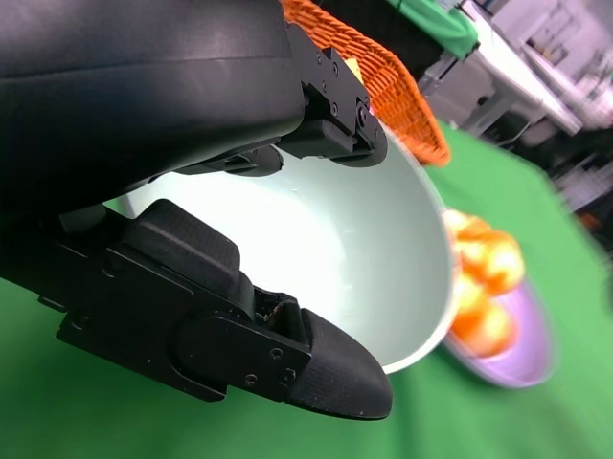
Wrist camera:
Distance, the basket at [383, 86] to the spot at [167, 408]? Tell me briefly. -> My estimate is 40.4 cm.
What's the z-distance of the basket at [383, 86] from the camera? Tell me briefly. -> 45.2 cm from the camera.
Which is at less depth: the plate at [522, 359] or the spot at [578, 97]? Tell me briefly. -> Closer: the plate at [522, 359]
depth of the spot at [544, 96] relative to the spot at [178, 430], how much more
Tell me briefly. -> My estimate is 115.9 cm.
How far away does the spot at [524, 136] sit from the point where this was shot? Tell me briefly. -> Around 185.0 cm.
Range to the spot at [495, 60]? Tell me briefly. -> Depth: 122.0 cm.
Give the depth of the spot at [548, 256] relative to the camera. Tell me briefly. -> 56.2 cm.
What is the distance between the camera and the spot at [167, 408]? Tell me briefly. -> Depth: 19.5 cm.
